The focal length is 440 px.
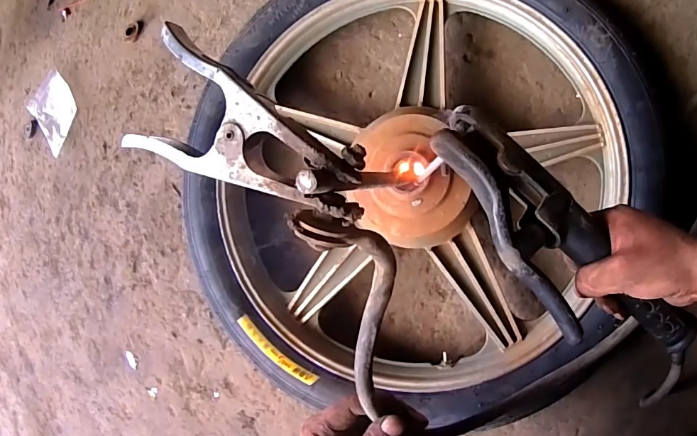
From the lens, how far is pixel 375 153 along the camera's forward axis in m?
0.454

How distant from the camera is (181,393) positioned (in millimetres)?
623

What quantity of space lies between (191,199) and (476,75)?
1.259 feet

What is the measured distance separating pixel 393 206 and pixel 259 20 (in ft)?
0.947

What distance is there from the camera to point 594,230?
29.7cm

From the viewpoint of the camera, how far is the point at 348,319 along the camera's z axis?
549 mm

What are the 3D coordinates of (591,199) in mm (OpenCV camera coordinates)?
(284, -22, 458)

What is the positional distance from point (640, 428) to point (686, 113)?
43.2 cm

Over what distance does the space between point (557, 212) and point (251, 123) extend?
0.743 ft

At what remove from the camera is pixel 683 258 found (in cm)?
24.9

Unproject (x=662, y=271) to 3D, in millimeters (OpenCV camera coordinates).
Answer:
(224, 41, 255)

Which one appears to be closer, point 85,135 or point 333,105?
point 333,105

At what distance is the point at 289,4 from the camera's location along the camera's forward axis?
0.493 m

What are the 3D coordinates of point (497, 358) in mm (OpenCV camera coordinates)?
(158, 157, 443)

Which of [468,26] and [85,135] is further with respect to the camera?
[85,135]

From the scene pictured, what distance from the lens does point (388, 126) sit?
45.9cm

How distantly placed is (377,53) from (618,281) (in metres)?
0.403

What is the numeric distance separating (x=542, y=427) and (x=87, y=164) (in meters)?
0.826

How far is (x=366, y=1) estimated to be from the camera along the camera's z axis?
487 mm

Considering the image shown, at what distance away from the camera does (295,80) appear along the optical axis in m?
0.572
